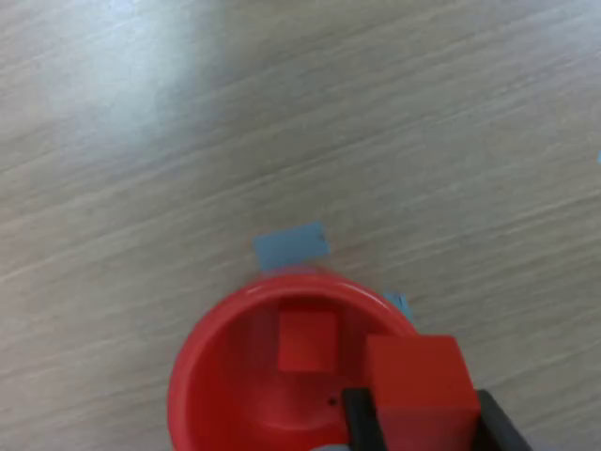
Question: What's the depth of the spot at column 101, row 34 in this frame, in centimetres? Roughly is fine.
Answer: 26 centimetres

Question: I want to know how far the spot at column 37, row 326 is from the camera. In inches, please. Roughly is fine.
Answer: 11 inches

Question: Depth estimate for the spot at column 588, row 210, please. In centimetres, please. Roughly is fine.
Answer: 27 centimetres

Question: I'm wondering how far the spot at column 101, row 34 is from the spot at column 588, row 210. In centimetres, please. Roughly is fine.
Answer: 24 centimetres

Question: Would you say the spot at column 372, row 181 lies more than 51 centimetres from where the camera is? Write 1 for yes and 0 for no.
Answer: 0

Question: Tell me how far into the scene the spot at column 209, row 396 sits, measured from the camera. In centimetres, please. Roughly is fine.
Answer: 23 centimetres

